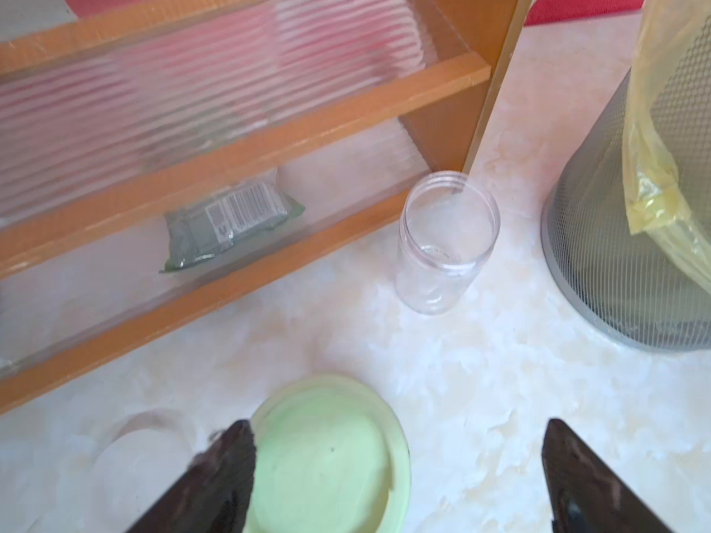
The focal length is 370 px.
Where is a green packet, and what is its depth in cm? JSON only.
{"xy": [253, 207], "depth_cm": 31.2}
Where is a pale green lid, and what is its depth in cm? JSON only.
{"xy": [327, 509], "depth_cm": 15.6}
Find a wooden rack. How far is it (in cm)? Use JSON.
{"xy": [59, 228], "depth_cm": 17.5}
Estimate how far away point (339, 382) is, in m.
0.17
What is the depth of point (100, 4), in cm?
36.3
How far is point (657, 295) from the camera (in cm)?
25.8
